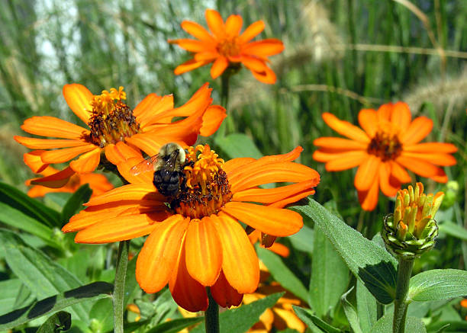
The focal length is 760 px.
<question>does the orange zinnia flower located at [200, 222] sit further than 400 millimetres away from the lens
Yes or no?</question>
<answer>No</answer>
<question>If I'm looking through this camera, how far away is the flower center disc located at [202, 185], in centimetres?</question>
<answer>About 18.6 centimetres</answer>
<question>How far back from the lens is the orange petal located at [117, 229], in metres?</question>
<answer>About 0.169 metres</answer>
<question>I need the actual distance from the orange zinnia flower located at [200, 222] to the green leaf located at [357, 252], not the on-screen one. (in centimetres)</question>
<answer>About 3.6 centimetres</answer>
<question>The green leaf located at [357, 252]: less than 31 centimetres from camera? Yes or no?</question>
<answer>Yes</answer>
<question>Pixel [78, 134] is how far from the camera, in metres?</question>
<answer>About 0.215 metres</answer>
